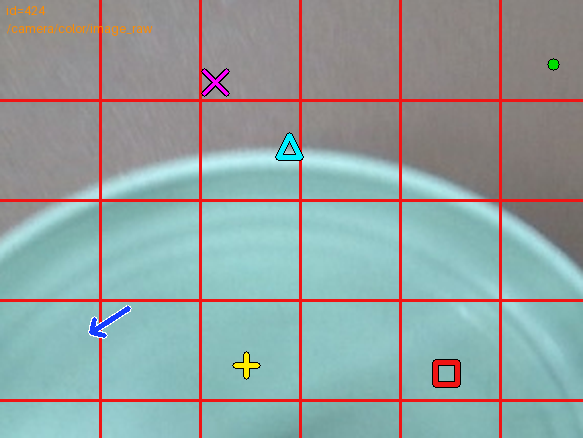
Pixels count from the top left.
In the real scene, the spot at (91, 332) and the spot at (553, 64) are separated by 12.8 cm, point to point.
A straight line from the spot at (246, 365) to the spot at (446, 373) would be 4.9 cm long.
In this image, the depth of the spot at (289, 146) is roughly 19.3 cm.
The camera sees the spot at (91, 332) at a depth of 18.1 cm.
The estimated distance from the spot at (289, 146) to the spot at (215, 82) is 2.3 cm.
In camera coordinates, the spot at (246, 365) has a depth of 18.7 cm.
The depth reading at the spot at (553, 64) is 20.1 cm.
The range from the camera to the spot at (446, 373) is 19.3 cm.
